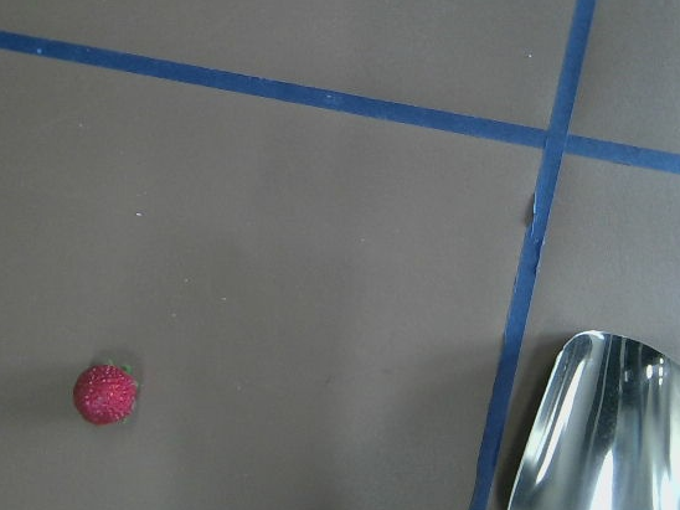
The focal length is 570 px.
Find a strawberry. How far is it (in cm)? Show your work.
Position in the image: (104, 392)
Edges: (94, 424), (114, 365)
Apparent size = sqrt((114 - 94)^2 + (424 - 365)^2) = 62 px
Actual size: about 3.1 cm
Depth = focal length * actual size / apparent size = 570 * 3.1 / 62 = 28.5 cm
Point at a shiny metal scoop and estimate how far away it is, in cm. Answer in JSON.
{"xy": [612, 482], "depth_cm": 29.2}
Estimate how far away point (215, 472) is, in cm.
31.8
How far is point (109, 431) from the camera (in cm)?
32.1
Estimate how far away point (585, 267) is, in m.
0.304
